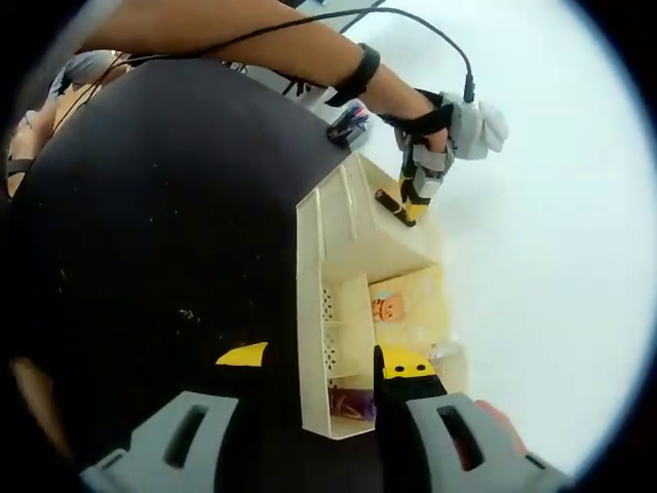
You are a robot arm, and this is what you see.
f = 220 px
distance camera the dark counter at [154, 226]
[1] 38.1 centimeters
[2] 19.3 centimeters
2
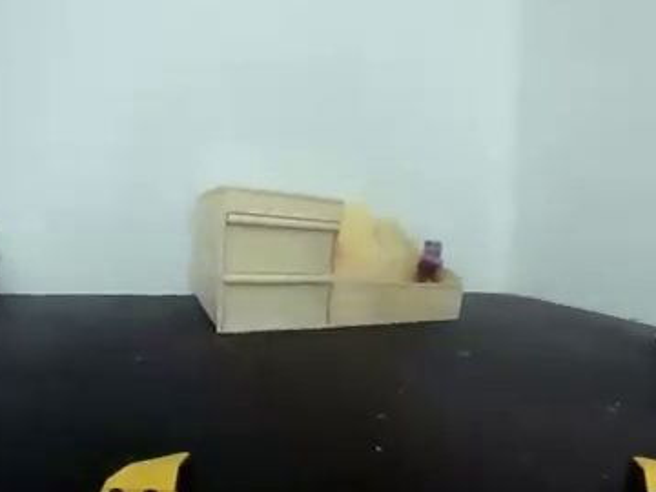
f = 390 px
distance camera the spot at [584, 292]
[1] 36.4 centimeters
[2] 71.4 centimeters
2
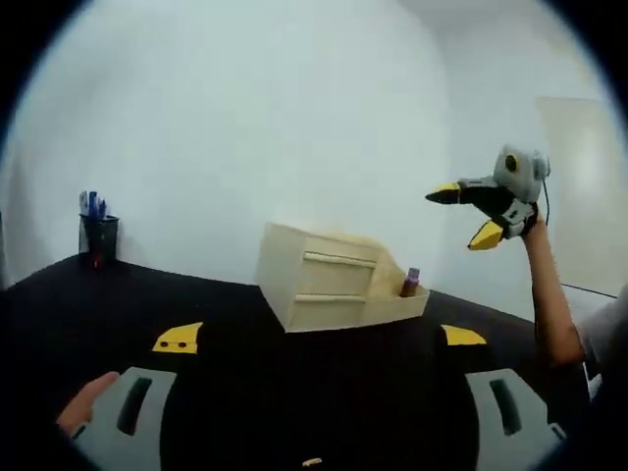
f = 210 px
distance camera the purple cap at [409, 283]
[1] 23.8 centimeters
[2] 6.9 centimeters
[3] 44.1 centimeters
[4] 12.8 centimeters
3
